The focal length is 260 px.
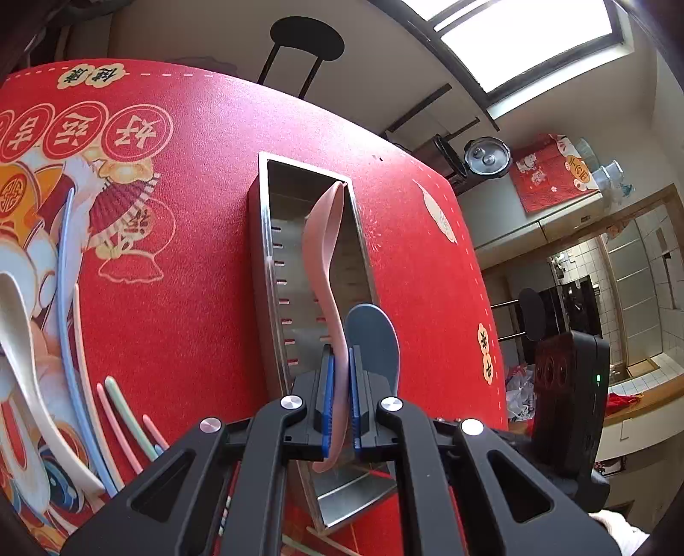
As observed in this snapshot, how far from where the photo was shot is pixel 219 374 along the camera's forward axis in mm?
157

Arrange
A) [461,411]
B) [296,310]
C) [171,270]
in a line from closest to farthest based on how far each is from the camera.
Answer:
[171,270] → [296,310] → [461,411]

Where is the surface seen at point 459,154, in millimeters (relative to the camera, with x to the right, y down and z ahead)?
(766, -835, 1409)

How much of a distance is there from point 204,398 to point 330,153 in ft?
0.986

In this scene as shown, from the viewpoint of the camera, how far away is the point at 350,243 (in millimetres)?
231

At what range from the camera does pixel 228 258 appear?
0.610ft

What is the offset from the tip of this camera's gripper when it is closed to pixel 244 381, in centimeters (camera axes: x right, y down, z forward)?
(-6.6, 3.2, 3.5)

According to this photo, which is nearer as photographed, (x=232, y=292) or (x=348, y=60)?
(x=232, y=292)

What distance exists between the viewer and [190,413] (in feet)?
0.440

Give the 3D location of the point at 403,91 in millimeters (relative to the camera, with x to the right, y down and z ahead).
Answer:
(299, -909, 970)

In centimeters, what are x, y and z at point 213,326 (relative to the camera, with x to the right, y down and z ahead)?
(-8.6, 2.8, 16.5)

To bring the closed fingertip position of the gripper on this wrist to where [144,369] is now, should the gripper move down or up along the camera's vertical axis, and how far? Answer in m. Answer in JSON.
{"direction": "down", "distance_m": 0.018}

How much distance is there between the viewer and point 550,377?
12.4 cm

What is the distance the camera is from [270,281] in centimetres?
15.8

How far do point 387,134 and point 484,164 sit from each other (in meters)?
0.553

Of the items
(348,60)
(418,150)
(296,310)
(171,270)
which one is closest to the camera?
(171,270)

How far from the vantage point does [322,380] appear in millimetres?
93

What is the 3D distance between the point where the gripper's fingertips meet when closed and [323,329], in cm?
9.1

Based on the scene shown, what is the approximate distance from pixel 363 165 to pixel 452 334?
27.6 centimetres

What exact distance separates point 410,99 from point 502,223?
0.969m

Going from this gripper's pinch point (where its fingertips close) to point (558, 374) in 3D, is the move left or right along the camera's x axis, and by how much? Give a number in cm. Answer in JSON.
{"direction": "right", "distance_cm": 13.3}

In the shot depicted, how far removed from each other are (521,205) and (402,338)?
1.607 m

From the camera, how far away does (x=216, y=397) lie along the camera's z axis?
14.9 centimetres

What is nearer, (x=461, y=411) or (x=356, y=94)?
(x=461, y=411)

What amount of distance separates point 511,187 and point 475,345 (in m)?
1.521

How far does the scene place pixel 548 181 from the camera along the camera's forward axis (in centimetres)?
115.9

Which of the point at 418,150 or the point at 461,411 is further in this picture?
the point at 418,150
